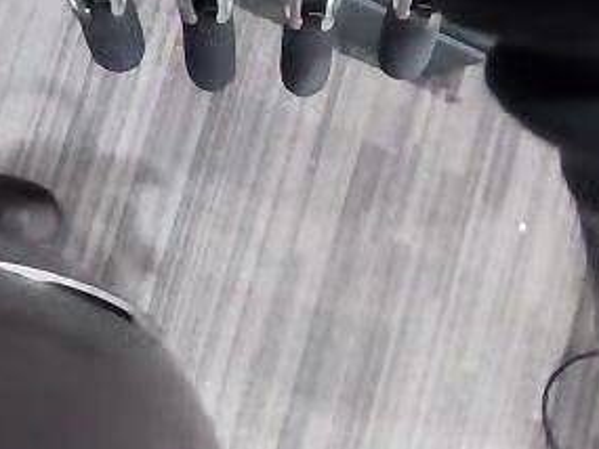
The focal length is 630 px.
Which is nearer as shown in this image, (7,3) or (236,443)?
(7,3)

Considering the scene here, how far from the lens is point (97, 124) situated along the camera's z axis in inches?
23.58

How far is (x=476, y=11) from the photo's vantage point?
0.238ft

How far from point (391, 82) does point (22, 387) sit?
2.077 feet

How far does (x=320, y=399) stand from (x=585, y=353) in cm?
37.1

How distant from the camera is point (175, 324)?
629mm

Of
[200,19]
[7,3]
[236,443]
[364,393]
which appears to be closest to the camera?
[200,19]

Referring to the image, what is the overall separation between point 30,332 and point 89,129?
1.557 feet

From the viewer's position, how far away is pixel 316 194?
2.244 ft

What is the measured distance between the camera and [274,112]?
2.181ft

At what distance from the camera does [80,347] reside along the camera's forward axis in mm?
163

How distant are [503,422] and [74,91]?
0.615 meters

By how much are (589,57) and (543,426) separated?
0.833m

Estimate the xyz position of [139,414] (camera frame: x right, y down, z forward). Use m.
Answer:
(-0.040, 0.048, 0.160)

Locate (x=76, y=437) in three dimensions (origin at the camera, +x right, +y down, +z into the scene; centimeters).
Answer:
(-4.6, 4.4, 13.0)

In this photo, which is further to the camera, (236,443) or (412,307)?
(412,307)

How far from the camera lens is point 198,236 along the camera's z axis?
637mm

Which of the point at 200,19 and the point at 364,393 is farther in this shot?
the point at 364,393

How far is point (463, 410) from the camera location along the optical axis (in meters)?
0.758

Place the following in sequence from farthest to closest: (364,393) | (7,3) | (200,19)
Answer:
(364,393)
(7,3)
(200,19)

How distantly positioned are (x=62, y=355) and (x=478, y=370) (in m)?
0.684

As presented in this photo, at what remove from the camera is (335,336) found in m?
0.694

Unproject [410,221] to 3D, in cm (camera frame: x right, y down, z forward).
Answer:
(12.6, -0.4, 72.8)
